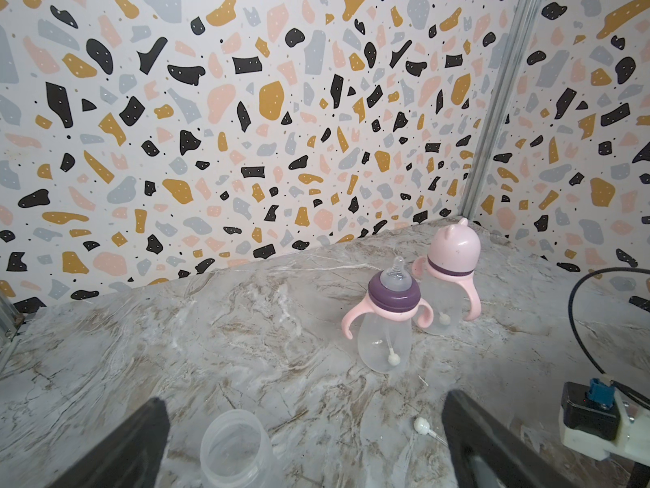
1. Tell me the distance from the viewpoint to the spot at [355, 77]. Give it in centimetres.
61.0 cm
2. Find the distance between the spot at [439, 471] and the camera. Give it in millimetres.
324 mm
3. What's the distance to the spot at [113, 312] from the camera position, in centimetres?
49.8 cm
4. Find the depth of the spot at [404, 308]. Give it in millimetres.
356 mm
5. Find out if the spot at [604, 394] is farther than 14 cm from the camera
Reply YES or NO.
YES
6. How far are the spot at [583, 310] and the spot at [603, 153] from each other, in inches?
12.9 in
